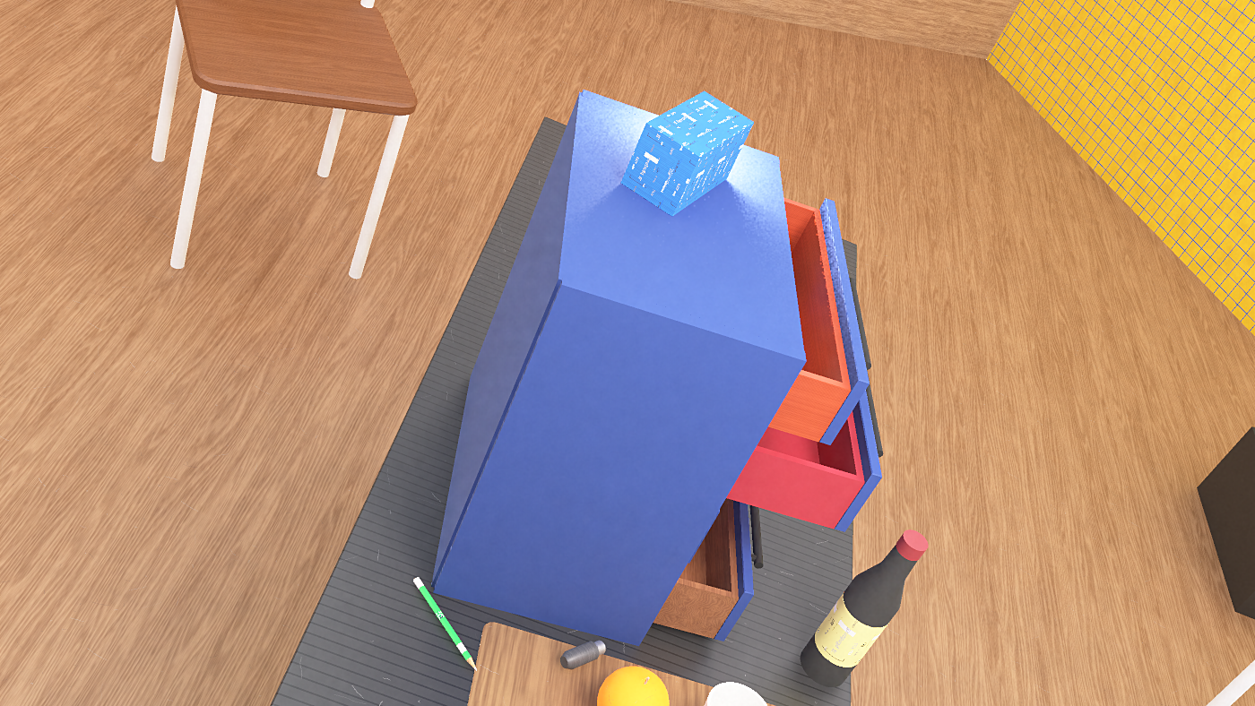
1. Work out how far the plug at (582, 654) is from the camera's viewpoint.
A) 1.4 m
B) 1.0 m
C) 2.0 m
A) 1.4 m
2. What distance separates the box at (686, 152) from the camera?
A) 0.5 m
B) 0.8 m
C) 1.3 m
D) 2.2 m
C) 1.3 m
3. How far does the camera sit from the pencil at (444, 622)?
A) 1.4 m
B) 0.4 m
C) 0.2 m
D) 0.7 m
A) 1.4 m
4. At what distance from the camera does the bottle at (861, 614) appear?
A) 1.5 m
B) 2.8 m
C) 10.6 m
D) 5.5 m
A) 1.5 m
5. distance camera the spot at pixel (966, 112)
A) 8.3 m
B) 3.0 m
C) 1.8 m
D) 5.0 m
D) 5.0 m
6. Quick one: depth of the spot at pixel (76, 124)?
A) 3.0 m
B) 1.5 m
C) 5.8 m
A) 3.0 m
